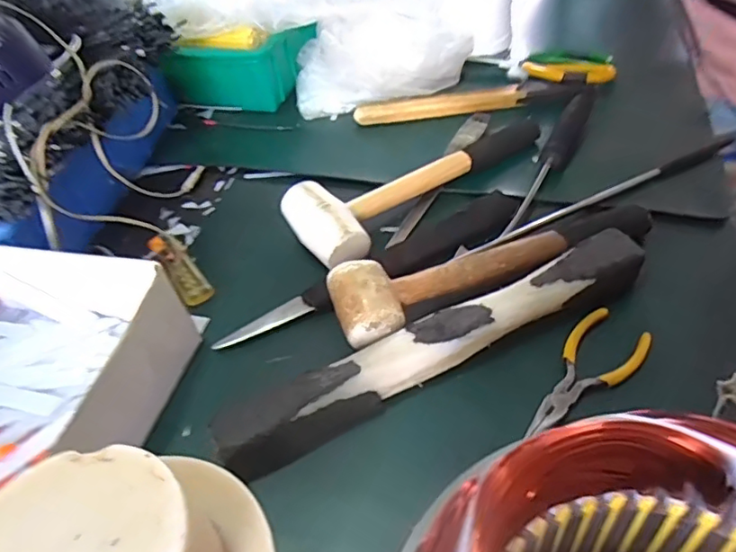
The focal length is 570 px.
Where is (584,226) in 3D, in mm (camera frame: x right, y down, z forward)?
(171, -40, 443)

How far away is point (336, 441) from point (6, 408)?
0.691 ft

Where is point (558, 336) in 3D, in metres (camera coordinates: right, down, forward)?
(0.134, 0.043, 0.396)

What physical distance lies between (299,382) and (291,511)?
0.075 meters

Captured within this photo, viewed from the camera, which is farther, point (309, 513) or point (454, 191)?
point (454, 191)

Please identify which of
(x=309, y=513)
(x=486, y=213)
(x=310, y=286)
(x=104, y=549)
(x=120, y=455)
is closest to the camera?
(x=104, y=549)

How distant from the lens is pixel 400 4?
0.633m

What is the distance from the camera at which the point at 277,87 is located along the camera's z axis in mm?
641

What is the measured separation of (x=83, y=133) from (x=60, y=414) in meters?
0.230

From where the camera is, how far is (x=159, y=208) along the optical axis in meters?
0.554

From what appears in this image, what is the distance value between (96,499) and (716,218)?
0.480m

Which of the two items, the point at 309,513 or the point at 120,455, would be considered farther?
the point at 309,513

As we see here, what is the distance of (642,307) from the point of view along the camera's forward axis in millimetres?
411

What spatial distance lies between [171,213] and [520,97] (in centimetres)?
37.9

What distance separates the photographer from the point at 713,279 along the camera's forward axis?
1.426 ft

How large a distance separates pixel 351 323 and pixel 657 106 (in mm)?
443

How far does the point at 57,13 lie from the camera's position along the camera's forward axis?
0.556 metres

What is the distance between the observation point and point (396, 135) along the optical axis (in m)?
0.608

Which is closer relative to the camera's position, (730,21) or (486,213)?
(486,213)

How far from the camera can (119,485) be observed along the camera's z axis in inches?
7.91

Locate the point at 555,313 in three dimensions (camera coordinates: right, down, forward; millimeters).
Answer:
(133, 26, 400)

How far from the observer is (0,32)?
18.35 inches

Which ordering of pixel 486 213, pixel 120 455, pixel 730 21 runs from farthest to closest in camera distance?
pixel 730 21, pixel 486 213, pixel 120 455
